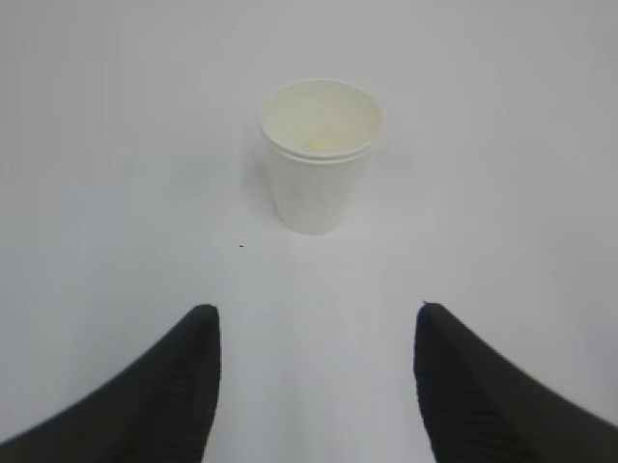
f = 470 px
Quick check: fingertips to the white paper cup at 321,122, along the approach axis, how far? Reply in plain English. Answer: The along-axis distance from the fingertips to the white paper cup at 321,122 works out to 0.221 m.
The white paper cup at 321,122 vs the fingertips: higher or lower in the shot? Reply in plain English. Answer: The white paper cup at 321,122 is higher in the shot.
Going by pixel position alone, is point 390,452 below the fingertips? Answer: Yes.
